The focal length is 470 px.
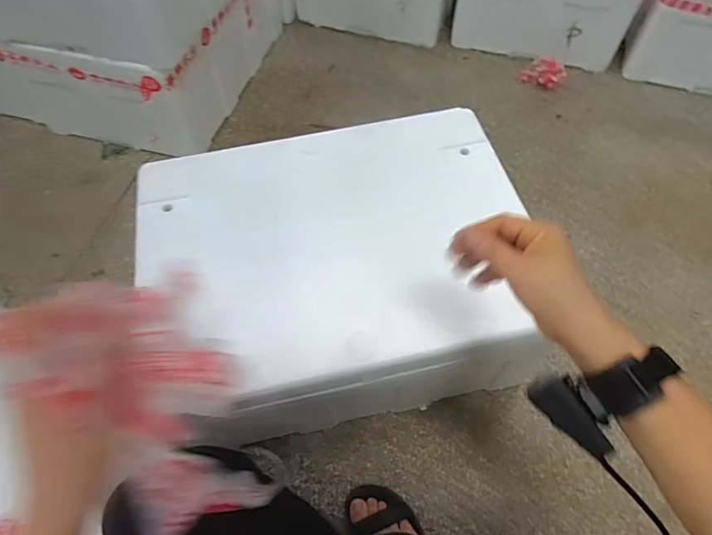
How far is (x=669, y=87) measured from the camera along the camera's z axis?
121.9 cm

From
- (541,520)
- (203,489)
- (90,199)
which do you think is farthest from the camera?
(90,199)

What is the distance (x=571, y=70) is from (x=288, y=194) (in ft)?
3.023

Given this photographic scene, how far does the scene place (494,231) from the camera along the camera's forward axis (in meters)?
0.381

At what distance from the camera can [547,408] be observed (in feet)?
1.189

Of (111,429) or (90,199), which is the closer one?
(111,429)

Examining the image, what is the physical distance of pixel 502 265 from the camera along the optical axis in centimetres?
36.6

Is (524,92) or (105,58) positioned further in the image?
(524,92)

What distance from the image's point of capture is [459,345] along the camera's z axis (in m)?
0.576

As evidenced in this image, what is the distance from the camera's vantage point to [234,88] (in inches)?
47.21

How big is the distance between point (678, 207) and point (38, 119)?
1.535 meters

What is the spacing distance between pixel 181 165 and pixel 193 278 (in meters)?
0.399

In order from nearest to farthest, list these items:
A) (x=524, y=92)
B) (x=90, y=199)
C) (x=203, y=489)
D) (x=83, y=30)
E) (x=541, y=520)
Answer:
(x=203, y=489), (x=541, y=520), (x=83, y=30), (x=90, y=199), (x=524, y=92)

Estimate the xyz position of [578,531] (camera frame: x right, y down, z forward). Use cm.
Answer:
(33.4, 39.7, 70.3)

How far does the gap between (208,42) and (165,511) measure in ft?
3.166

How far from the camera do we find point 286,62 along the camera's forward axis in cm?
132.6

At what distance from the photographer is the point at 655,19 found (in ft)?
3.629

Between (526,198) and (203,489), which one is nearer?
(203,489)

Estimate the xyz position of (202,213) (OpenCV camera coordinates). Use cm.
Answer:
(-24.0, -8.4, 72.5)

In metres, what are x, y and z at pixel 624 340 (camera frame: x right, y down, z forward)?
(0.191, 0.052, 0.334)

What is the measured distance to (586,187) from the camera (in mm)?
1050

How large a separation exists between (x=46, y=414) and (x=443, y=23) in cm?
135.5

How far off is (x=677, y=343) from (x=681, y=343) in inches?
0.39
